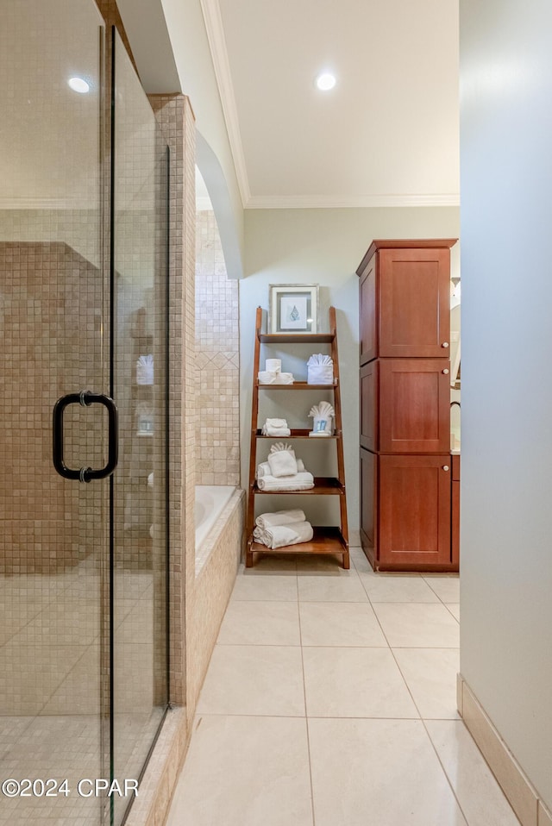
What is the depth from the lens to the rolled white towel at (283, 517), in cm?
289.5
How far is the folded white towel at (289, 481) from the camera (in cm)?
283.8
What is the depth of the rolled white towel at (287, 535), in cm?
280.9
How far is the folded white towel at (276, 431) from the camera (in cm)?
294.9
